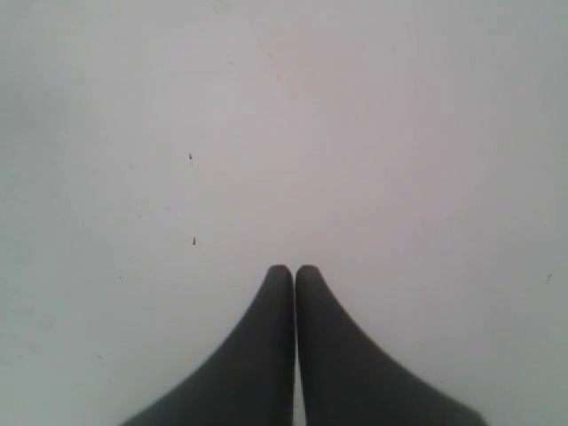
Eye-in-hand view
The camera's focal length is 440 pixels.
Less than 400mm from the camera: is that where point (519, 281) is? yes
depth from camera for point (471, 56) Somewhere near 12.0in.
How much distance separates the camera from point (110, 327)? It's about 11.5in away.
